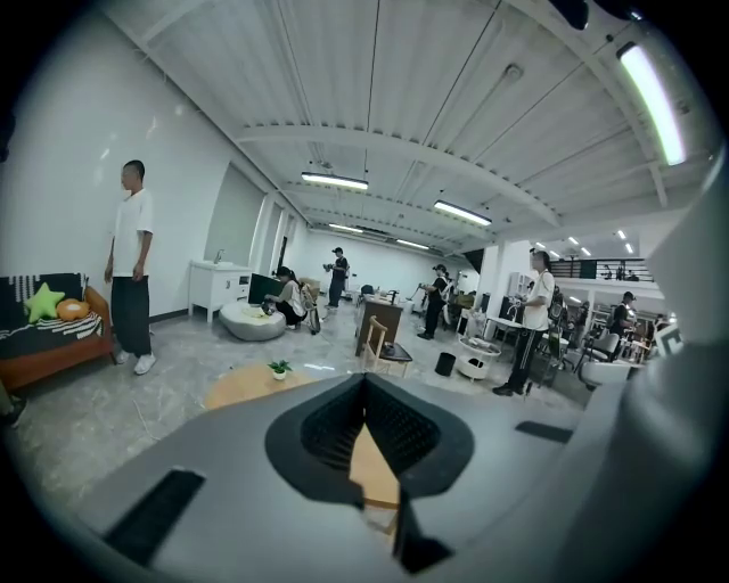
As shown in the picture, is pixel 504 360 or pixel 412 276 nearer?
pixel 504 360

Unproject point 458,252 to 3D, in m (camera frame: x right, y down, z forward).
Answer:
(2.800, -1.060, 4.462)

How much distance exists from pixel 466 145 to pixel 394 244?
3.116 metres

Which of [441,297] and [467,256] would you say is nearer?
[441,297]

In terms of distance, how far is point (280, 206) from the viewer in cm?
392.4

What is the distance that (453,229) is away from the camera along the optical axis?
158.49 inches

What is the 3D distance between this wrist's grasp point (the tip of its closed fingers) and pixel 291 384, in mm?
817

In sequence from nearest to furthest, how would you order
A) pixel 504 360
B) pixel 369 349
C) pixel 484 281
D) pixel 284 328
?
pixel 369 349, pixel 284 328, pixel 504 360, pixel 484 281

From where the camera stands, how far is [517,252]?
3.552 meters

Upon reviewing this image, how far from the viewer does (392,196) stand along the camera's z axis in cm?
336.6

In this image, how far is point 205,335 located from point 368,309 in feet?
6.524

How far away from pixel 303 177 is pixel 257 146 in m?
0.980

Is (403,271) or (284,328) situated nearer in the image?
(284,328)

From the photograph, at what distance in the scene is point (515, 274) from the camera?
12.762 ft

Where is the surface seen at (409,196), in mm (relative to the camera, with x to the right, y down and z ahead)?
(996, -1906, 3186)

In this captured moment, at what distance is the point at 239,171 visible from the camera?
7.465 feet

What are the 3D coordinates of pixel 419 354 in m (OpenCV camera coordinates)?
(0.929, 1.042, 2.522)

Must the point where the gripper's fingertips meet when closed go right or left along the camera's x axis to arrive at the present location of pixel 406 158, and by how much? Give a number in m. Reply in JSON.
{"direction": "right", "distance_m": 0.646}

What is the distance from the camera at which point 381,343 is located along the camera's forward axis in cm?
131.8

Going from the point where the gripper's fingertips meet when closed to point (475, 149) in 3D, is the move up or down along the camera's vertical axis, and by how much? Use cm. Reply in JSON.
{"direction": "up", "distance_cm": 175.3}

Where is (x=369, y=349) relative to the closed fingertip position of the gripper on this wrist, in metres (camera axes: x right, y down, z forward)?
(0.074, 0.517, 1.454)

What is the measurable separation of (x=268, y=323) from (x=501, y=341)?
459.5 cm

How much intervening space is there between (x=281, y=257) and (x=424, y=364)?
4.306m

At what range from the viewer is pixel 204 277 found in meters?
1.810

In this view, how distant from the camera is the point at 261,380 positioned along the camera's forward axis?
68.5 centimetres

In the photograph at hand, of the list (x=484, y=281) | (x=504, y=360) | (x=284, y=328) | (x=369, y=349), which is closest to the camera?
(x=369, y=349)

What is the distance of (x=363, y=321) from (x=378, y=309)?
0.239 meters
